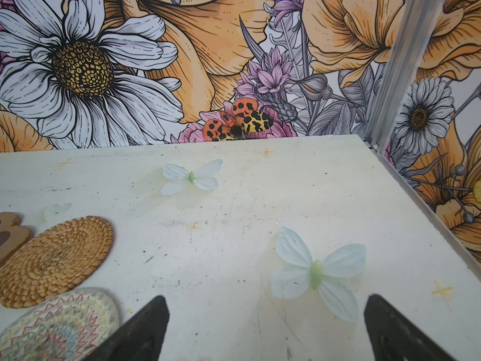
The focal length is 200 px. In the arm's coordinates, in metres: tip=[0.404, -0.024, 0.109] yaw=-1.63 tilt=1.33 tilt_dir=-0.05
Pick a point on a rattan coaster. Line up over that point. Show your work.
Rattan coaster: at (52, 262)
Spot straight below the gripper: below the image
Gap right in the image: about -0.240 m
Gap up in the image: about 0.087 m
Image right, in the arm's axes = (cos(yaw), sin(yaw)) = (cos(-1.63), sin(-1.63)) = (-0.059, -0.998)
Image up, in the arm's axes = (-sin(yaw), cos(yaw)) = (0.998, -0.059)
Move = gap right * image right + gap up * image up = -0.240 * (-0.059, -0.998) + 0.087 * (0.998, -0.059) = (0.101, 0.234) m
New position = tip + move = (0.404, -0.024) + (0.101, 0.234) = (0.505, 0.210) m
Length of the move = sqrt(0.101^2 + 0.234^2) = 0.255 m
Lined up before the move (within 0.02 m)? 0.255 >= 0.02, so no
